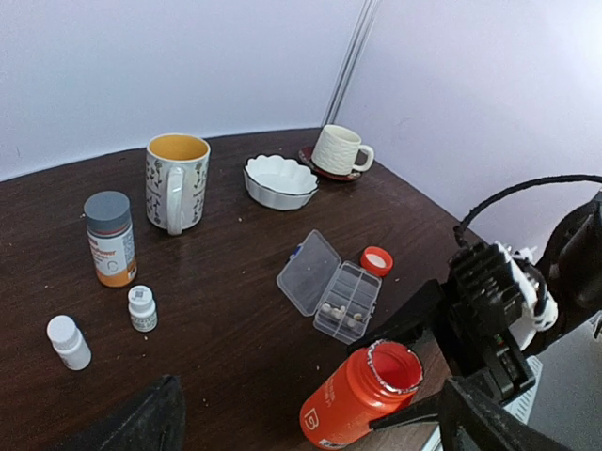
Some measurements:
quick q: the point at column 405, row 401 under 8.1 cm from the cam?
no
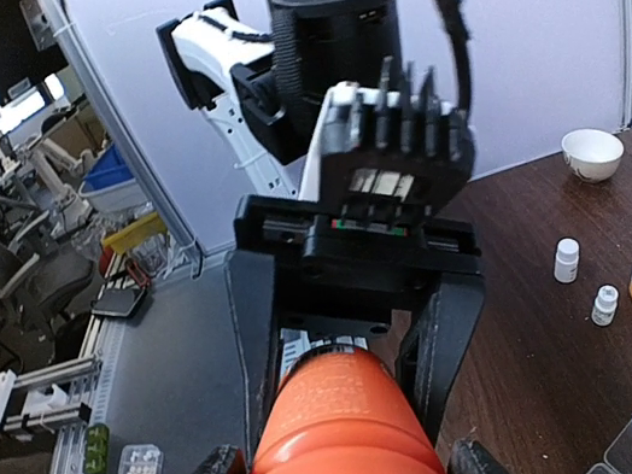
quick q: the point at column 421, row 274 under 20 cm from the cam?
yes
